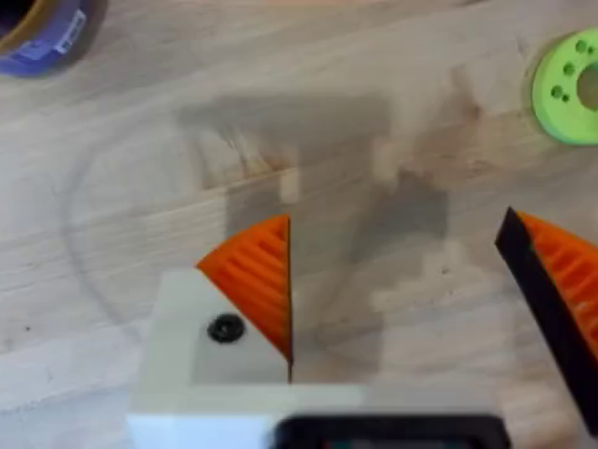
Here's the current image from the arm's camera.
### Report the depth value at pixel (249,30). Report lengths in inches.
14.4

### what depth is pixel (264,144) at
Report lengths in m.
0.381

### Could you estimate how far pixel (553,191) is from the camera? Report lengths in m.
0.401

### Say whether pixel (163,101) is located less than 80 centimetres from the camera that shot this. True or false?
true

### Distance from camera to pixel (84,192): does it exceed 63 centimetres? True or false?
false

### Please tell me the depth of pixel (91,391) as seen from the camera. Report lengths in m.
0.399

